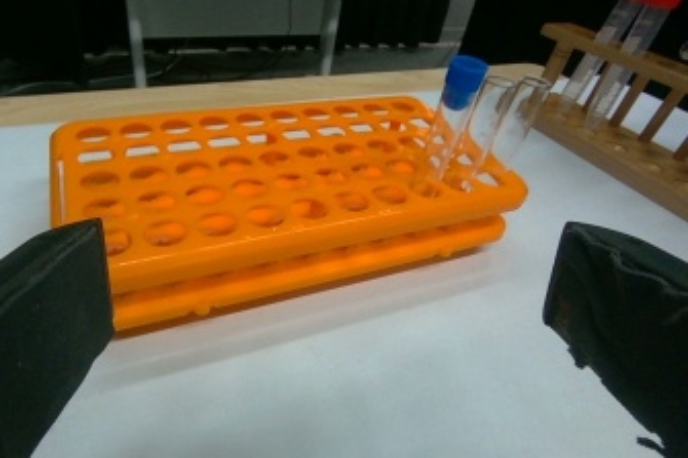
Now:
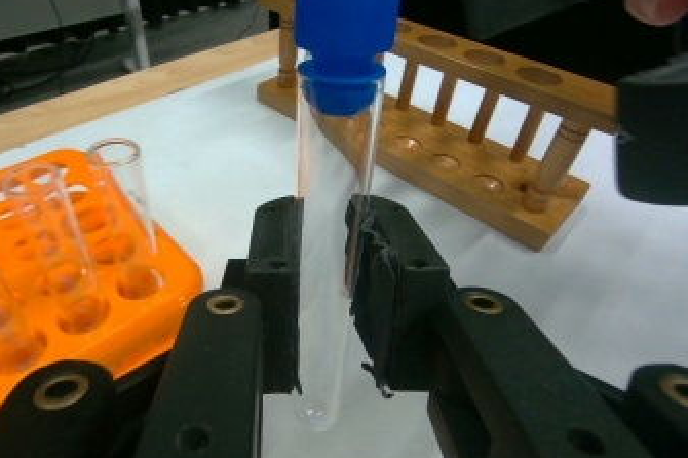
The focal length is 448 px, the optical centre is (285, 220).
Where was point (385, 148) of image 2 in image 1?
[628, 164]
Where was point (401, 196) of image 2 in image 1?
[638, 204]
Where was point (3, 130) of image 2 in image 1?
[299, 88]
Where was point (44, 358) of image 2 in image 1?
[439, 197]
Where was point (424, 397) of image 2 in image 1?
hidden
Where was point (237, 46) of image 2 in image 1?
hidden
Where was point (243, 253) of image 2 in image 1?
hidden
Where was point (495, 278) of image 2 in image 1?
out of view
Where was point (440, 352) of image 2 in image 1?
on the gripper
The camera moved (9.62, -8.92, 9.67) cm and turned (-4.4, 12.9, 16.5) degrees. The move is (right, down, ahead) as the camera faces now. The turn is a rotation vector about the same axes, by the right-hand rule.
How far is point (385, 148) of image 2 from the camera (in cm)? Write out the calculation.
In image 1: (628, 164)
Lens distortion: small
Without the rotation = (628, 164) rotated by (4.4, -12.9, -16.5) degrees = (465, 66)
Parallax in y = 66 − 148 = -82 px
Pixels from centre = 66 − 220 = -154 px
Depth = (focal length × move down − pixels from centre × move ahead) / parallax = (448 × (-8.92) − (-154) × 9.67) / (-82) = (-3996.16 − (-1489.18)) / (-82) = -2506.98 / (-82) = 30.6 cm
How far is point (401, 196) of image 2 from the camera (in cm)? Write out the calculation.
In image 1: (638, 204)
Lens distortion: small
Without the rotation = (638, 204) rotated by (4.4, -12.9, -16.5) degrees = (481, 99)
Parallax in y = 99 − 196 = -97 px
Pixels from centre = 99 − 220 = -121 px
Depth = (focal length × move down − pixels from centre × move ahead) / parallax = (448 × (-8.92) − (-121) × 9.67) / (-97) = (-3996.16 − (-1170.07)) / (-97) = -2826.09 / (-97) = 29.1 cm
